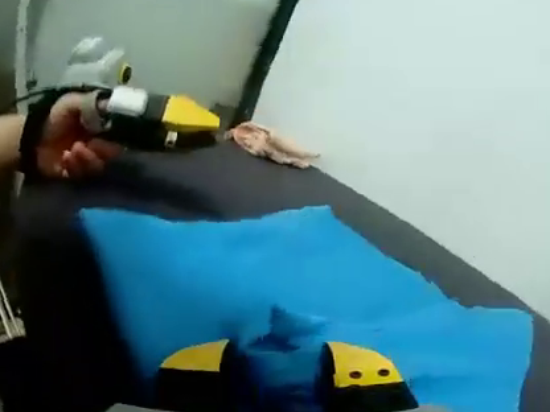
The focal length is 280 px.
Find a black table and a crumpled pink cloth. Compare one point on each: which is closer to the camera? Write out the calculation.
Black table: pixel (191, 182), depth ≈ 35.2 cm
Crumpled pink cloth: pixel (270, 143), depth ≈ 63.7 cm
Depths: 35.2 < 63.7
Closer to the camera: black table
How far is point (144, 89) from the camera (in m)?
0.714
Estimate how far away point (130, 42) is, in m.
0.597
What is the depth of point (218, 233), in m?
0.223
